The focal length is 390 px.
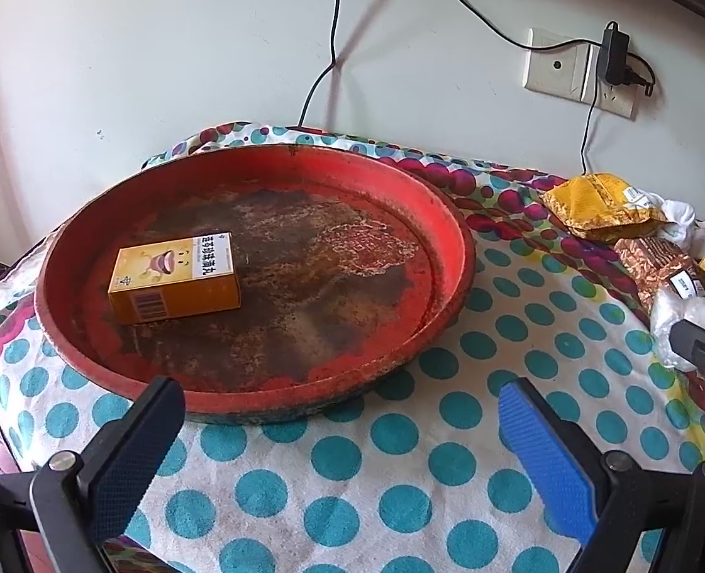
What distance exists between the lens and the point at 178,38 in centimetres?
47.3

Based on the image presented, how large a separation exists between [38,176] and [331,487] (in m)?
1.036

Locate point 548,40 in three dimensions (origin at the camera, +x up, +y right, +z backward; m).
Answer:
(0.311, 0.257, -0.376)

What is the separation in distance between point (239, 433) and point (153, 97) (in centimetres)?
60.9

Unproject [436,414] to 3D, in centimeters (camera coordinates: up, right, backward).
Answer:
(-7.0, 4.5, -19.8)

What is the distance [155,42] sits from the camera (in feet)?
1.578

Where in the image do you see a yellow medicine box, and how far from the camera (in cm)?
[173, 277], 22.6 cm

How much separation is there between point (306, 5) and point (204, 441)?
521 millimetres

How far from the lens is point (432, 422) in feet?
0.639

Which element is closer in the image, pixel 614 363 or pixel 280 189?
pixel 614 363

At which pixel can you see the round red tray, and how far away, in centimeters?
(448, 233), 29.5 centimeters

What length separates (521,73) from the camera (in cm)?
42.0

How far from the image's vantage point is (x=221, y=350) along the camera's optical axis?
8.79 inches

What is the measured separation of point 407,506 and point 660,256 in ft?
0.879

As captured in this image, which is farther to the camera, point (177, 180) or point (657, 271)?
point (177, 180)

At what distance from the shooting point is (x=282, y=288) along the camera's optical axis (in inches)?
10.72

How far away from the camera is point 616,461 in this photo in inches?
2.58

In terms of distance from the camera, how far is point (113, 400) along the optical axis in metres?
0.184

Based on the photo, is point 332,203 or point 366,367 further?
point 332,203
